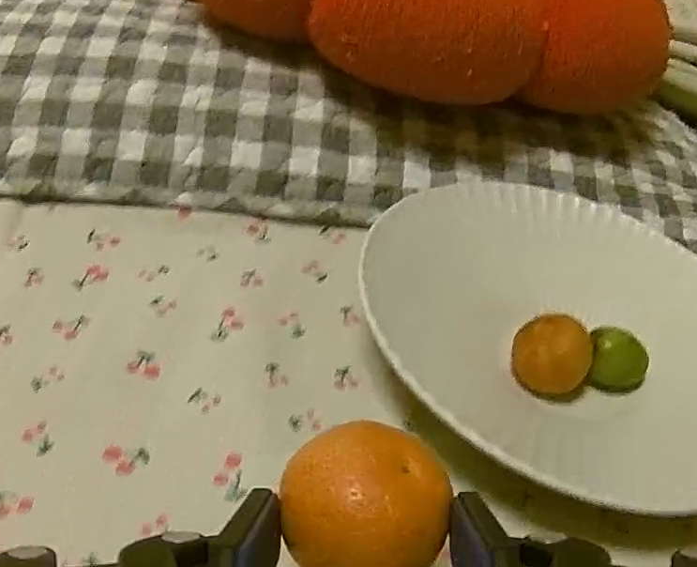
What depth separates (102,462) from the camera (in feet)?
0.788

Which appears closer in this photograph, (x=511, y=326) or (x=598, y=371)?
(x=598, y=371)

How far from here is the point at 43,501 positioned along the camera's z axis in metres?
0.221

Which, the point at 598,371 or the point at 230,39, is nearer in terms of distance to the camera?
the point at 598,371

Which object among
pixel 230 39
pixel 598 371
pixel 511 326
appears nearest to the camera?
pixel 598 371

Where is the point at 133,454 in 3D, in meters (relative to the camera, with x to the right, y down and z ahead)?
(-0.080, 0.062, 0.245)

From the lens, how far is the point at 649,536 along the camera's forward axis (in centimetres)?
25.0

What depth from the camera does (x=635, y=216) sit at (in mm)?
404

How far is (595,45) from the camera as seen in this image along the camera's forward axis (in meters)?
0.374

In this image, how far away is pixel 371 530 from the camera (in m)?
0.137

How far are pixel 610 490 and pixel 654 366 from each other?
11.8cm

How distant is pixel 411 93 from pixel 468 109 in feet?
0.191

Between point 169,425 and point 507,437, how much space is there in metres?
0.129

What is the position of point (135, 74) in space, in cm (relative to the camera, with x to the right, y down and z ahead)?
(-11.9, -11.9, 36.9)

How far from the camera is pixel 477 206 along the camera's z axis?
365mm

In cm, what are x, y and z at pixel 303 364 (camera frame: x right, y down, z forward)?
(-1.9, 3.4, 29.3)

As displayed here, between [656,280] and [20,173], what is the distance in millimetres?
347

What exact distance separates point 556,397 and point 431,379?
7.9 centimetres

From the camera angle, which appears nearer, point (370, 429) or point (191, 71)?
point (370, 429)

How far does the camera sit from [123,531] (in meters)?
0.219

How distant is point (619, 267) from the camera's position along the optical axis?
361 mm

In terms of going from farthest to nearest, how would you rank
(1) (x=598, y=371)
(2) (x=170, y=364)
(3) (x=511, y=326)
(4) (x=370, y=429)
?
(3) (x=511, y=326) > (1) (x=598, y=371) > (2) (x=170, y=364) > (4) (x=370, y=429)

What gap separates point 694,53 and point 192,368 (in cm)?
51.9
